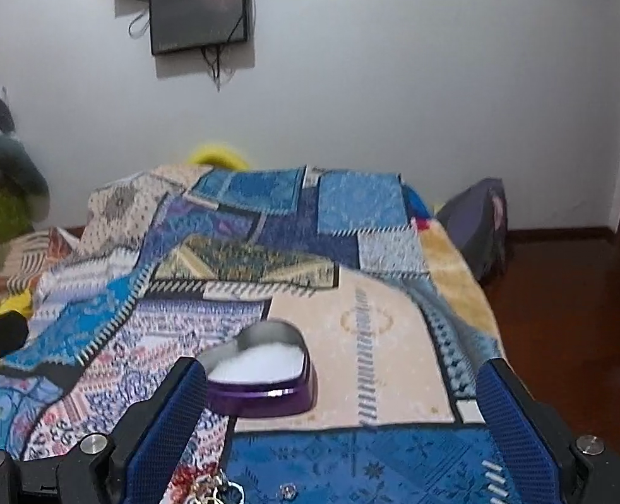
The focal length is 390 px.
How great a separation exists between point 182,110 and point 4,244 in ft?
2.90

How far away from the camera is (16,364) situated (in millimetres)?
341

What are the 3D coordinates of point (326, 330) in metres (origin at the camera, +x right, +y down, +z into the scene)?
(0.016, 0.076, 0.379)

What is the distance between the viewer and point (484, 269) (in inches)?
56.48

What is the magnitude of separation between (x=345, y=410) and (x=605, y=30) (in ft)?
6.87

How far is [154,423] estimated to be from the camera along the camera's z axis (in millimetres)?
84

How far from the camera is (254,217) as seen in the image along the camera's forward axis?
852 mm

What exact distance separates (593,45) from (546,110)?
18.36 inches

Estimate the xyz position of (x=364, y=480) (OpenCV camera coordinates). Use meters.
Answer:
(0.032, 0.141, 0.211)

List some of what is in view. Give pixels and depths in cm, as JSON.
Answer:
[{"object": "backpack", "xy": [476, 224], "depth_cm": 140.8}, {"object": "small stud", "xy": [288, 490], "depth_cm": 21.0}]

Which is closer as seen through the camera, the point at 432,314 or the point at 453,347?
the point at 453,347

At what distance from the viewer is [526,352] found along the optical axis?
113.3 centimetres

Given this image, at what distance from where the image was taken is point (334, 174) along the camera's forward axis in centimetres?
93.6

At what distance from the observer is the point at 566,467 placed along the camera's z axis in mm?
64

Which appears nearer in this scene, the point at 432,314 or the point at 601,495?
the point at 601,495

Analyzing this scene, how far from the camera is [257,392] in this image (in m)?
0.27

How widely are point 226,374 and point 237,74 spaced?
140.3cm

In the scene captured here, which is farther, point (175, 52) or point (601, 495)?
point (175, 52)
